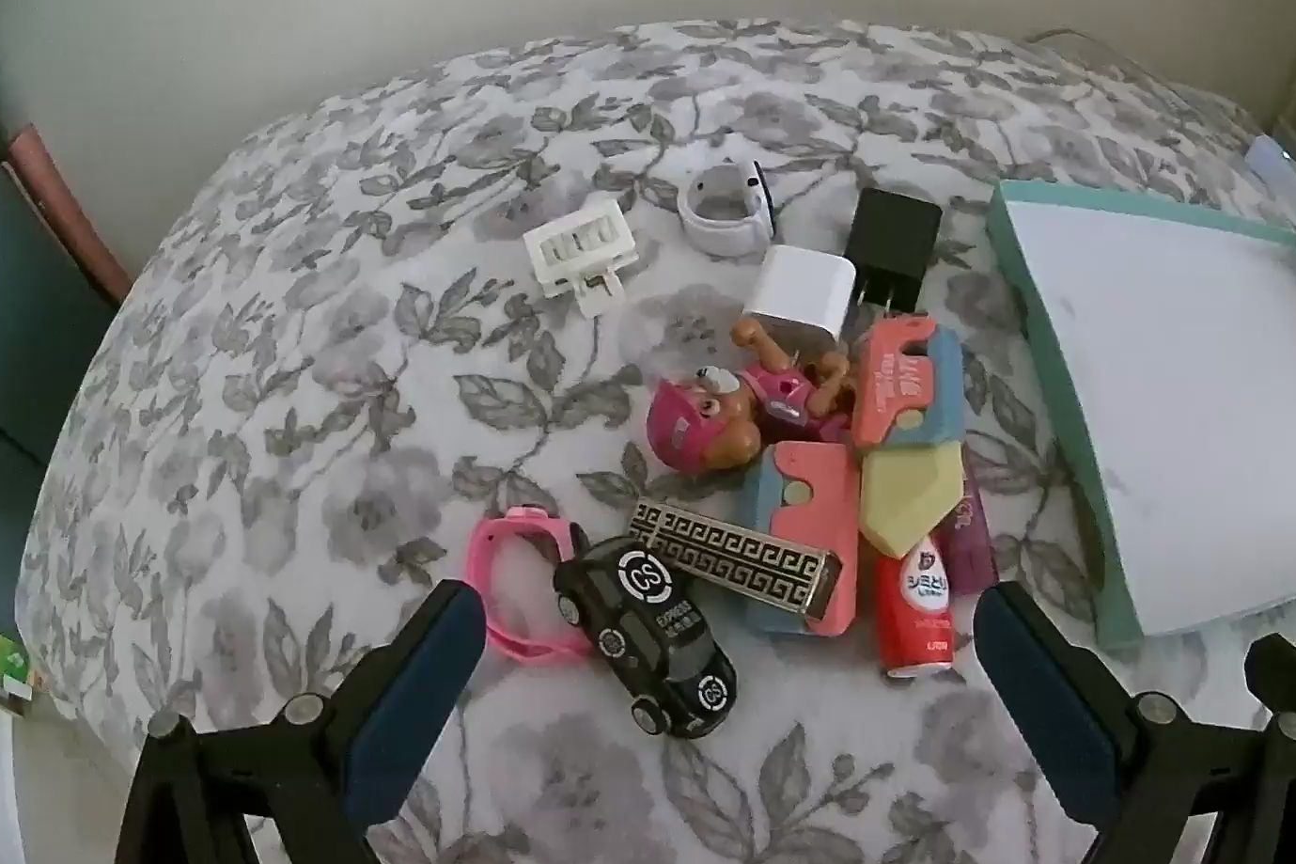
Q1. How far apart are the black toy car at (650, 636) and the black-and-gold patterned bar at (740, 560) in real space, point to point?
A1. 36 millimeters

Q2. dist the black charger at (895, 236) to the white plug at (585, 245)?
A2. 148 millimeters

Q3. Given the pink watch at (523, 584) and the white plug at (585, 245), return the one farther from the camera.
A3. the white plug

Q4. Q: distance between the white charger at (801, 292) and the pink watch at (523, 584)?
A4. 163 millimeters

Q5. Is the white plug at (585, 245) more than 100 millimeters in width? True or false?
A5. false

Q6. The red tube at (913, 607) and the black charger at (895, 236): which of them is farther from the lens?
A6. the black charger

